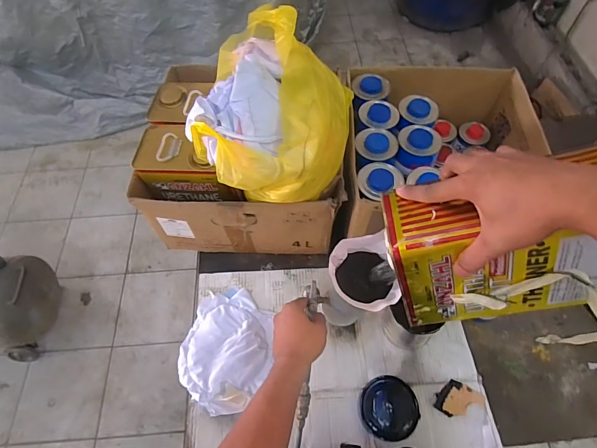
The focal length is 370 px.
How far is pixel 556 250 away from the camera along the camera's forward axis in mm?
359

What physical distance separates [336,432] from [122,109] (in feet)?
5.829

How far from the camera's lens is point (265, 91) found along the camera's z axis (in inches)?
21.48

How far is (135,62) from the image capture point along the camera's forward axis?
1.847 meters

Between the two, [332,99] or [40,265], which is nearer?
[332,99]

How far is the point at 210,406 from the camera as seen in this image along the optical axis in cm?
64.5

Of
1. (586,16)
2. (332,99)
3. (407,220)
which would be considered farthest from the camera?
(586,16)

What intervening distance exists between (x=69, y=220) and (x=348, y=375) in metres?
1.499

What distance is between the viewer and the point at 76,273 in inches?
59.22

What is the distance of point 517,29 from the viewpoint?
6.842 feet

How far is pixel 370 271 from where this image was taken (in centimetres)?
56.0

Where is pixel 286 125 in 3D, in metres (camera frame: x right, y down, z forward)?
(-0.019, -0.148, 0.550)

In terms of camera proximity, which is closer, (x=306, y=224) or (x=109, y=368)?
(x=306, y=224)

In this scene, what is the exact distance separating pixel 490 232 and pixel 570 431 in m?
0.570

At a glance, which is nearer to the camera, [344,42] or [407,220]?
[407,220]

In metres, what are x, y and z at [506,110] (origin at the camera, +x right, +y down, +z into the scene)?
(0.460, -0.252, 0.818)

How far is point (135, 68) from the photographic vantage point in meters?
1.863

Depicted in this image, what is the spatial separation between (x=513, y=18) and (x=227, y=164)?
91.11 inches

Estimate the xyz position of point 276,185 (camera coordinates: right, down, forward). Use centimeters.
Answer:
(-3.3, -5.8, 55.6)

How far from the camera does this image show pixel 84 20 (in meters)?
1.651

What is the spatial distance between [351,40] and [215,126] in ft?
6.568

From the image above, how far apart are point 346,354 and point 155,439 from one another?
88.5cm

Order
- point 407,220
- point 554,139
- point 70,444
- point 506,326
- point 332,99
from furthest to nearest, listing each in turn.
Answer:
point 70,444 > point 554,139 > point 506,326 > point 332,99 > point 407,220
